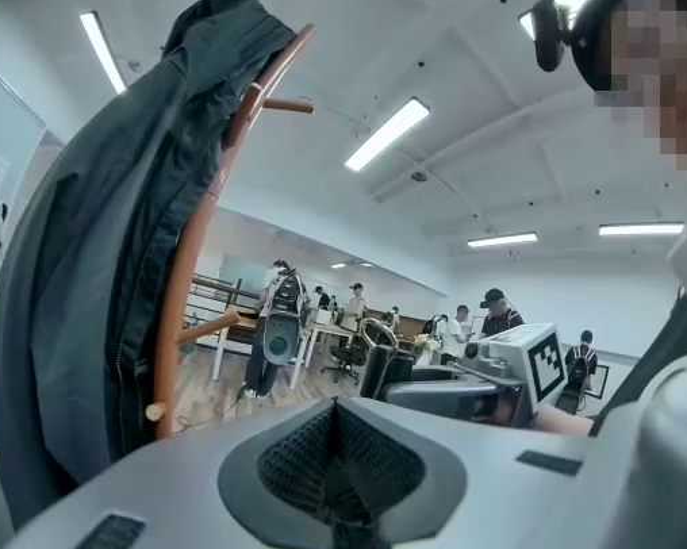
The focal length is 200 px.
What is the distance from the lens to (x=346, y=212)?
3.709 m

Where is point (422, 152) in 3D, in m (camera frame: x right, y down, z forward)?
(1.140, -1.774, 2.685)

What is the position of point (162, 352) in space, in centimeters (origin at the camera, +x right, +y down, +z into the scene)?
(-23.1, 9.5, 19.4)

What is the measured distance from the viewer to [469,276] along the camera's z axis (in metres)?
4.494

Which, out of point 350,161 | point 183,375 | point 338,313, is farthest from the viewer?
point 338,313

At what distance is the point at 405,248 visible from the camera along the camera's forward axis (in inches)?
169.57

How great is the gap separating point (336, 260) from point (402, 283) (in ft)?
5.475

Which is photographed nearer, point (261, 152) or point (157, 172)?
point (157, 172)

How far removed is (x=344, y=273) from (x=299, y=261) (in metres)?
1.017

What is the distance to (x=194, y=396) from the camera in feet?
4.432

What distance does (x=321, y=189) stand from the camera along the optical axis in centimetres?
349.0

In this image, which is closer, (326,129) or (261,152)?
(326,129)

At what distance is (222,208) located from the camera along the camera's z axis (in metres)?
2.843

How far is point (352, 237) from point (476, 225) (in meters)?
2.476

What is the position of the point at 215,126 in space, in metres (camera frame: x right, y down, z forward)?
(-0.156, -0.193, 0.205)

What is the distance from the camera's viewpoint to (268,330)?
1.671 metres

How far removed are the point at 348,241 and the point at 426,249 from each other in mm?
2002

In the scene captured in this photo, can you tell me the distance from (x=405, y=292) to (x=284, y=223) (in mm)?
3156

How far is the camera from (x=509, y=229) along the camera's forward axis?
335.3 centimetres

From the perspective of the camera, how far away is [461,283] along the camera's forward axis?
15.173 ft

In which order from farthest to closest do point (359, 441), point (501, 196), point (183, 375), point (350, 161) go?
point (501, 196), point (350, 161), point (183, 375), point (359, 441)

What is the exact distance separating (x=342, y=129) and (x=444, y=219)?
2.640m

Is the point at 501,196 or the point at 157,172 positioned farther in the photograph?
the point at 501,196
